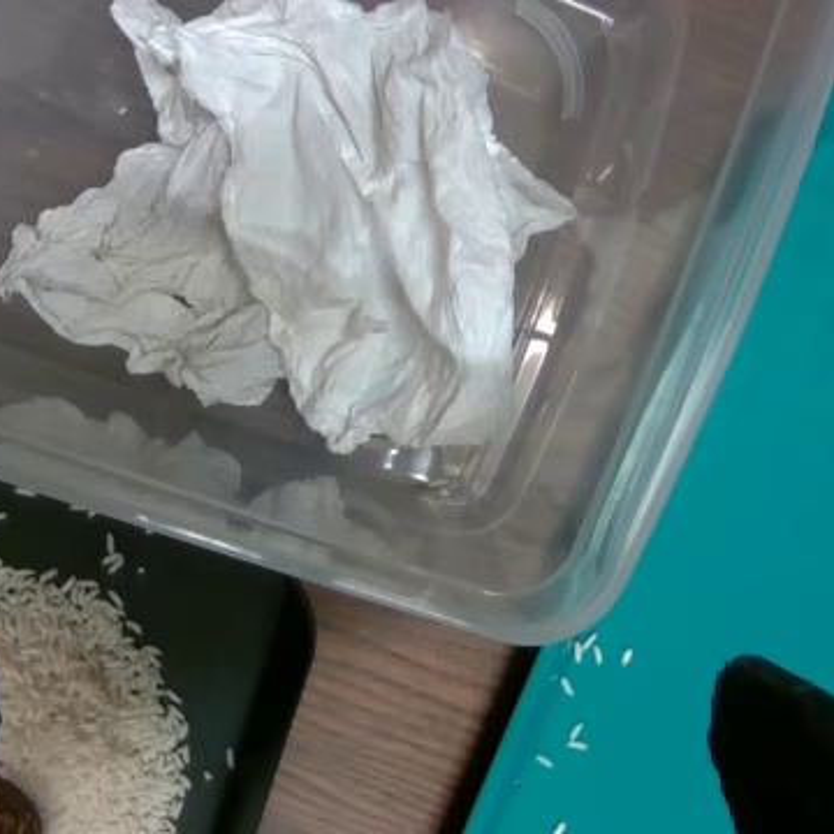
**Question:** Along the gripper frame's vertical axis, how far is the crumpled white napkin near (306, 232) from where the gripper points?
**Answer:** 2.7 centimetres up.

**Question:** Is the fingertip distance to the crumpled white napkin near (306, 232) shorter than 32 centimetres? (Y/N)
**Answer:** Y.

